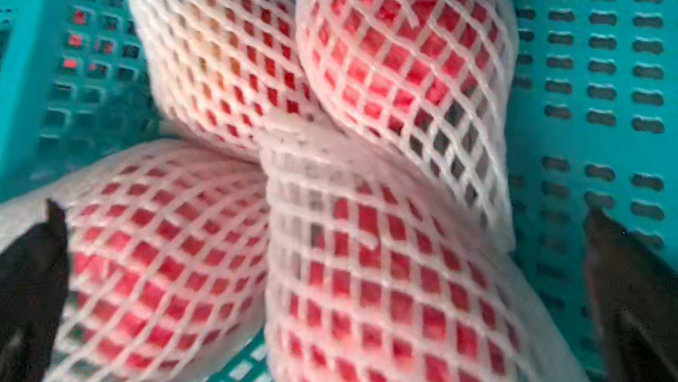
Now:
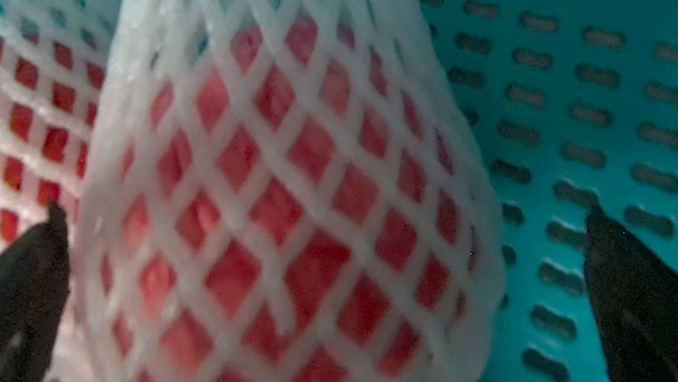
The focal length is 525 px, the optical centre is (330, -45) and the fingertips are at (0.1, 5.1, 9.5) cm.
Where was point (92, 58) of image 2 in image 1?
out of view
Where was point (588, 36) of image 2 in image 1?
out of view
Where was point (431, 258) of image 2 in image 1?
[467, 25]
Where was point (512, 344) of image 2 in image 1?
[536, 103]
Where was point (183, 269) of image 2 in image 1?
[350, 43]
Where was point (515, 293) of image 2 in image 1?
[535, 77]
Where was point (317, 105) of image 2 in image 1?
out of view
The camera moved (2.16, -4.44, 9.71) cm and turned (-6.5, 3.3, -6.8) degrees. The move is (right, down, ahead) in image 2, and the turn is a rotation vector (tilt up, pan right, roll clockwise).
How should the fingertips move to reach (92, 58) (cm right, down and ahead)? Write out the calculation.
In image 1: out of view, so can't triangulate
Depth: about 13.6 cm
Right of the camera: about -6.2 cm
Down from the camera: about 2.5 cm
From the fingertips = (right, down, depth) - fingertips = (-6.2, 2.5, 13.6) - (0.1, 5.1, 9.5) = (-6.3, -2.6, 4.1) cm
Between the fingers? no
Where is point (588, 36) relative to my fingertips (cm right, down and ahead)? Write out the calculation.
In image 1: out of view, so can't triangulate
Depth: about 13.3 cm
Right of the camera: about 6.6 cm
Down from the camera: about 1.9 cm
From the fingertips = (right, down, depth) - fingertips = (6.6, 1.9, 13.3) - (0.1, 5.1, 9.5) = (6.5, -3.2, 3.8) cm
Between the fingers? no
